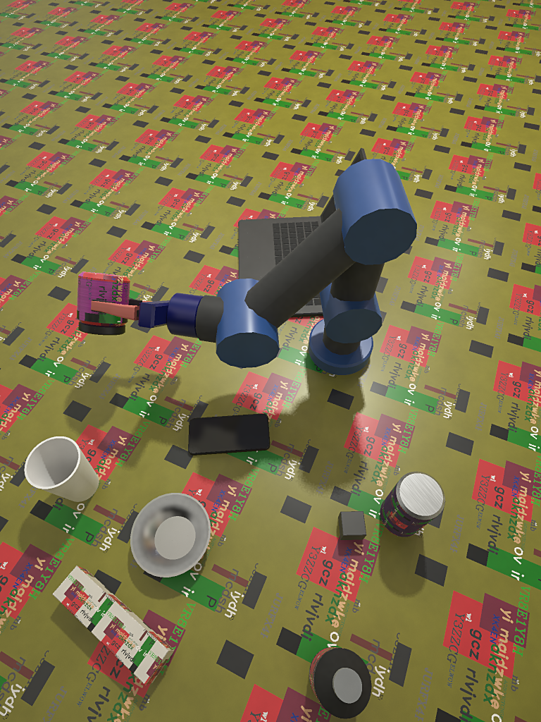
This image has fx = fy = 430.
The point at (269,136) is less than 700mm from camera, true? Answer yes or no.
No.

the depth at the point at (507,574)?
648mm.

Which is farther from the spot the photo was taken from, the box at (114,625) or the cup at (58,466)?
The cup.

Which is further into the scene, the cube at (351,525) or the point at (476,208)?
The point at (476,208).

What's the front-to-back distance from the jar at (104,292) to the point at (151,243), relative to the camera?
371mm.

